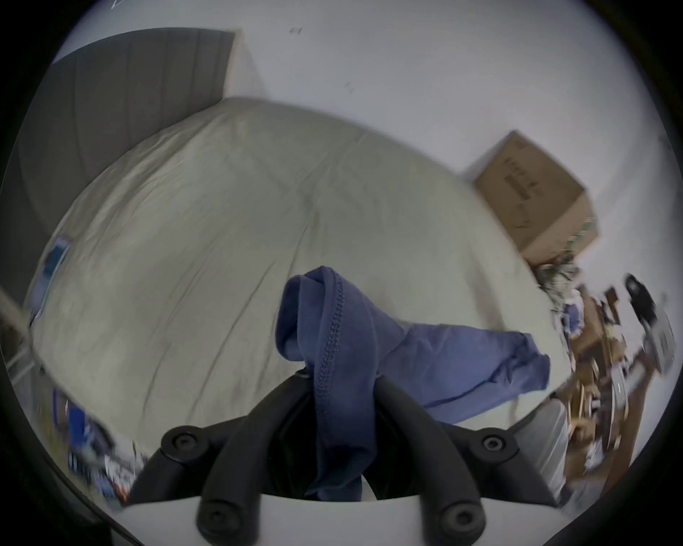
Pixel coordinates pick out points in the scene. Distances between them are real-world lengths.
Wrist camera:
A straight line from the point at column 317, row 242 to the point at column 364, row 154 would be 54.8 cm long.
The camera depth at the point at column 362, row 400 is 7.6 cm.
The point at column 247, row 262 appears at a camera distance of 27.4 cm.
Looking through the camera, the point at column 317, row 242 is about 33.9 cm away.
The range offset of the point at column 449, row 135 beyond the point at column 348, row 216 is 41.2 cm.
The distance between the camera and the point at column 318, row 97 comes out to 74.2 cm.
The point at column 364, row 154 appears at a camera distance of 69.1 cm.
